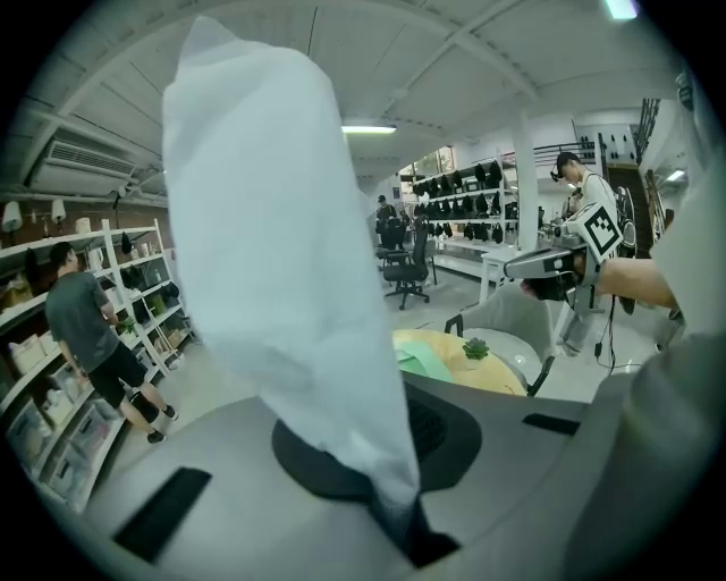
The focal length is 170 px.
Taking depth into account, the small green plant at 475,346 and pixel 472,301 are 204.2 centimetres apart.
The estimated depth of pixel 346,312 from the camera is 9.0 centimetres.
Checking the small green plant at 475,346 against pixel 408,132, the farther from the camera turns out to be pixel 408,132.
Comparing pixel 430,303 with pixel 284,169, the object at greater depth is pixel 430,303.
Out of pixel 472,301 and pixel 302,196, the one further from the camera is pixel 472,301.
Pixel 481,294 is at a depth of 146.5 centimetres.
